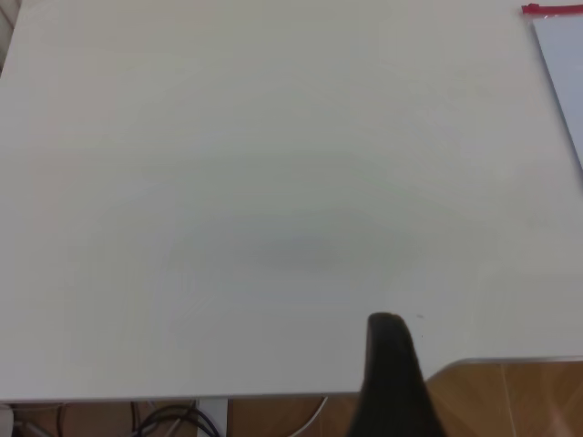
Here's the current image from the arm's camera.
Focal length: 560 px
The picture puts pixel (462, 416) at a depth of one hundred thirteen centimetres.
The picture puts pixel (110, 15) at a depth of sixty-two centimetres.
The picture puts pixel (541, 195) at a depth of fifty-two centimetres.
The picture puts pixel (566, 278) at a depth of forty-eight centimetres.
